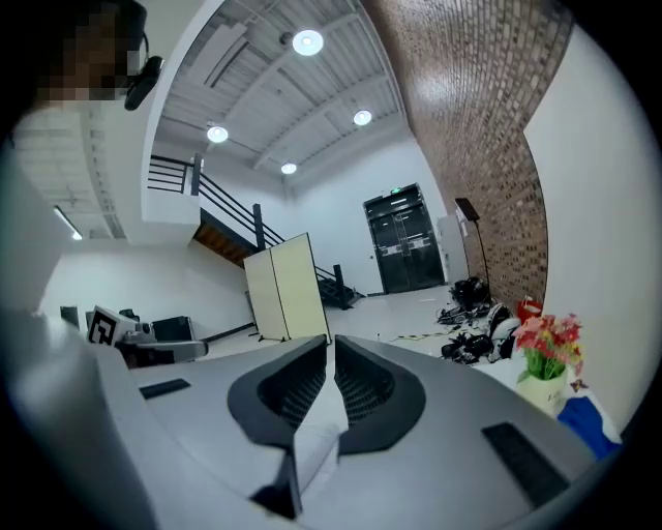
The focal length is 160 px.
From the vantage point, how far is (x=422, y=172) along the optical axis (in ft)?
13.62

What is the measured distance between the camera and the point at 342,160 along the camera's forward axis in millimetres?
5391

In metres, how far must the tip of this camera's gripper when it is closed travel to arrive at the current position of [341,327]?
3.12

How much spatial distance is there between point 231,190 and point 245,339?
4.41m

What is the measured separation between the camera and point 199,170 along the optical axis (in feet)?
8.10

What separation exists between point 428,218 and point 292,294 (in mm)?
4442

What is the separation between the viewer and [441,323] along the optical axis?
2.00 metres

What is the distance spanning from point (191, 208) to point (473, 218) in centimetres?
466.6

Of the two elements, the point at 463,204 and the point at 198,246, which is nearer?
the point at 463,204

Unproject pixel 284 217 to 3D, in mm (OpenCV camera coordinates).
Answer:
(-1903, -1800, 6133)

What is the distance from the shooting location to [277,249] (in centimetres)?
268.1

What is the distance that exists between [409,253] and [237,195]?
19.339ft

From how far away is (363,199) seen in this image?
517.7 centimetres

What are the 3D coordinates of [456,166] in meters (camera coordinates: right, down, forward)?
(2.222, -1.696, 2.061)

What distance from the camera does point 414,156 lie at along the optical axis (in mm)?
4201

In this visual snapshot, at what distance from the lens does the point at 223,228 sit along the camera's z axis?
309.0 centimetres

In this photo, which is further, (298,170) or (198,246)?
(298,170)

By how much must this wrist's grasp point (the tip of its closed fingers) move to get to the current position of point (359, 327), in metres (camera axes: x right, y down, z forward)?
(0.537, 1.190, 2.679)

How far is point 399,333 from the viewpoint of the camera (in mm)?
2123

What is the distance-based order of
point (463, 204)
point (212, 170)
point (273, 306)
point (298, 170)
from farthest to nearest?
1. point (298, 170)
2. point (212, 170)
3. point (273, 306)
4. point (463, 204)

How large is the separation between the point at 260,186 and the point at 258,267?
403.6 cm

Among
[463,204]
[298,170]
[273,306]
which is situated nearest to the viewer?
[463,204]

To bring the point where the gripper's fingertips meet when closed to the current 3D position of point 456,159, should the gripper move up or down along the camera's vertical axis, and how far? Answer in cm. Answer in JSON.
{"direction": "up", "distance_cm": 180.3}

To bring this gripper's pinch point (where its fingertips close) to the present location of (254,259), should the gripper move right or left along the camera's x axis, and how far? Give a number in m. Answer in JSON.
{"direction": "left", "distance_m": 1.551}

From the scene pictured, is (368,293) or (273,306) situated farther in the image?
(368,293)

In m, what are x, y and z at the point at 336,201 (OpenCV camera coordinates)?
(0.202, -2.279, 5.654)

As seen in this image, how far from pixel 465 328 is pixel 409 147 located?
547.5cm
